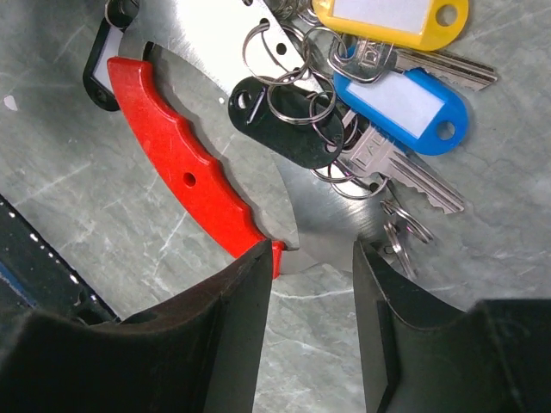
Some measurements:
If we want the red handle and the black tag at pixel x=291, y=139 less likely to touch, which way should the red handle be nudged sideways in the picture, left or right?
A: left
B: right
A

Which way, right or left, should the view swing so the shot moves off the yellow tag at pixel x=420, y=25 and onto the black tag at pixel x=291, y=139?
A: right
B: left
B

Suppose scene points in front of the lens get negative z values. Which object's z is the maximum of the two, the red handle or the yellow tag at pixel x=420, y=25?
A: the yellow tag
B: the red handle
A

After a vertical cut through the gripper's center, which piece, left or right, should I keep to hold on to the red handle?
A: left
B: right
A

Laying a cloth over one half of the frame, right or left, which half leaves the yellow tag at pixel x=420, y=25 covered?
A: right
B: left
A

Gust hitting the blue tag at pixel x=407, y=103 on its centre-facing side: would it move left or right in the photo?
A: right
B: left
A

